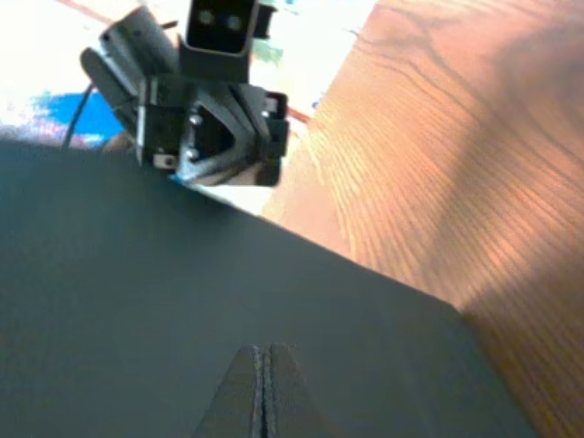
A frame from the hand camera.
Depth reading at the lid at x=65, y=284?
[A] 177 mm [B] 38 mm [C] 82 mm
A
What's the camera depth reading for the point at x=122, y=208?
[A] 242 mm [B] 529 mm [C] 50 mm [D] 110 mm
A
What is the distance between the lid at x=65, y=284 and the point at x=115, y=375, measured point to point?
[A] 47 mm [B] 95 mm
A
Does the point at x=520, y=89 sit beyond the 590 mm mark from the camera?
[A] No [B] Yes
A
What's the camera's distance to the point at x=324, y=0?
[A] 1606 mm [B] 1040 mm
B
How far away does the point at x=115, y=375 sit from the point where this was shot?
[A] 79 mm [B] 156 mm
B
